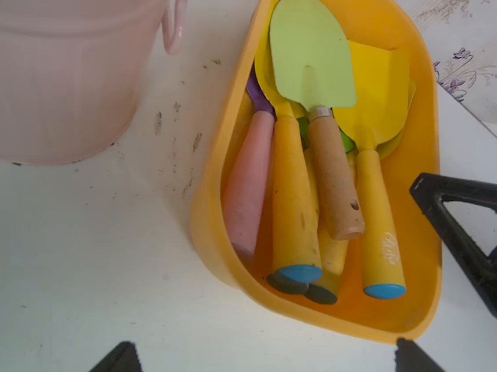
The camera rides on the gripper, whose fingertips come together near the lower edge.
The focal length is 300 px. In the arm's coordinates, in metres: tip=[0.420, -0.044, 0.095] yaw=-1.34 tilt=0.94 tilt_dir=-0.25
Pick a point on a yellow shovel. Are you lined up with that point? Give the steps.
Yellow shovel: at (376, 220)
Where the gripper would land if lowered vertically: (189, 330)
Gap right in the image ≈ 0.106 m
Gap up in the image ≈ 0.061 m
Image right, in the arm's axes = (cos(yaw), sin(yaw)) = (cos(-1.34), sin(-1.34)) = (0.229, -0.973)
Image up, in the arm's axes = (-sin(yaw), cos(yaw)) = (0.973, 0.229)
Move = gap right * image right + gap up * image up = 0.106 * (0.229, -0.973) + 0.061 * (0.973, 0.229) = (0.084, -0.089) m
Target = tip + move = (0.420, -0.044) + (0.084, -0.089) = (0.504, -0.133) m
Distance to move = sqrt(0.084^2 + (-0.089)^2) = 0.122 m
Lined up (within 0.02 m)? 0.122 >= 0.02, so no
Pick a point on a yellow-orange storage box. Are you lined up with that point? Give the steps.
Yellow-orange storage box: at (207, 211)
Where the gripper would land if lowered vertically: (189, 330)
Gap right in the image ≈ -0.017 m (measured parallel to the ground, though from here the point appears right of the landing spot)
Gap up in the image ≈ 0.047 m
Image right, in the arm's axes = (cos(yaw), sin(yaw)) = (cos(-1.34), sin(-1.34)) = (0.229, -0.973)
Image up, in the arm's axes = (-sin(yaw), cos(yaw)) = (0.973, 0.229)
Move = gap right * image right + gap up * image up = -0.017 * (0.229, -0.973) + 0.047 * (0.973, 0.229) = (0.042, 0.027) m
Target = tip + move = (0.420, -0.044) + (0.042, 0.027) = (0.462, -0.017) m
Distance to move = sqrt(0.042^2 + 0.027^2) = 0.050 m
Lined up (within 0.02 m)? 0.050 >= 0.02, so no
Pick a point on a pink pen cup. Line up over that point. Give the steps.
Pink pen cup: at (15, 64)
Where the gripper would land if lowered vertically: (189, 330)
Gap right in the image ≈ -0.081 m
Gap up in the image ≈ 0.075 m
Image right, in the arm's axes = (cos(yaw), sin(yaw)) = (cos(-1.34), sin(-1.34)) = (0.229, -0.973)
Image up, in the arm's axes = (-sin(yaw), cos(yaw)) = (0.973, 0.229)
Move = gap right * image right + gap up * image up = -0.081 * (0.229, -0.973) + 0.075 * (0.973, 0.229) = (0.054, 0.096) m
Target = tip + move = (0.420, -0.044) + (0.054, 0.096) = (0.474, 0.052) m
Distance to move = sqrt(0.054^2 + 0.096^2) = 0.110 m
Lined up before moving (within 0.02 m)? 0.110 >= 0.02, so no
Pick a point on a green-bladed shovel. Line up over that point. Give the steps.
Green-bladed shovel: at (308, 60)
Where the gripper would land if lowered vertically: (189, 330)
Gap right in the image ≈ 0.068 m
Gap up in the image ≈ 0.181 m
Image right, in the arm's axes = (cos(yaw), sin(yaw)) = (cos(-1.34), sin(-1.34)) = (0.229, -0.973)
Image up, in the arm's axes = (-sin(yaw), cos(yaw)) = (0.973, 0.229)
Move = gap right * image right + gap up * image up = 0.068 * (0.229, -0.973) + 0.181 * (0.973, 0.229) = (0.192, -0.025) m
Target = tip + move = (0.420, -0.044) + (0.192, -0.025) = (0.612, -0.069) m
Distance to move = sqrt(0.192^2 + (-0.025)^2) = 0.194 m
Lined up before moving (within 0.02 m)? 0.194 >= 0.02, so no
